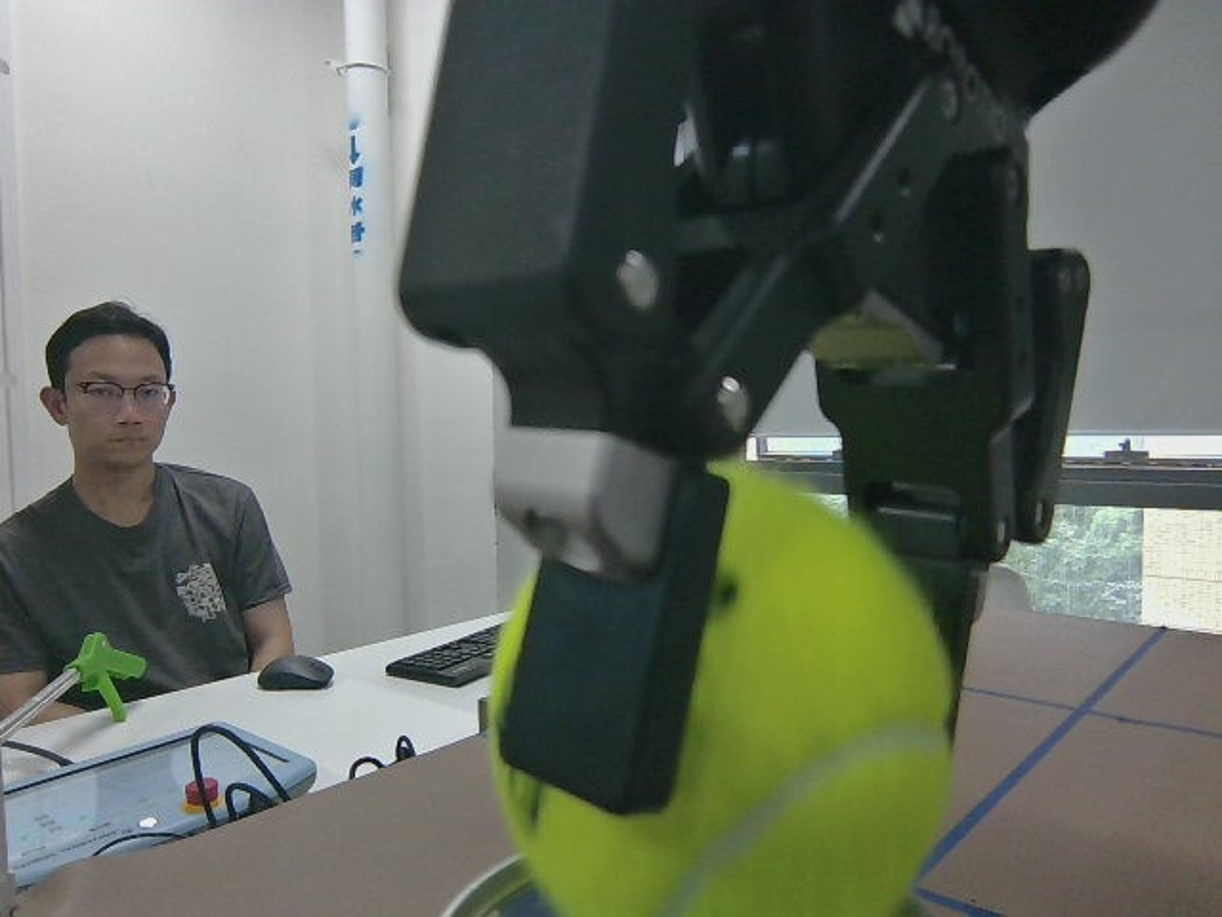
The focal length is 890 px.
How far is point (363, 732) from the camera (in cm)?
107.9
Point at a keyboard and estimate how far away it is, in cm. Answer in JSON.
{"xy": [449, 656], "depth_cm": 135.8}
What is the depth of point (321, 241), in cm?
268.3
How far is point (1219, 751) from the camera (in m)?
0.724
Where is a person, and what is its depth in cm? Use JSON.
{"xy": [134, 575], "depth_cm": 146.1}
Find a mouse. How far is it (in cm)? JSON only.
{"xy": [296, 673], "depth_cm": 126.2}
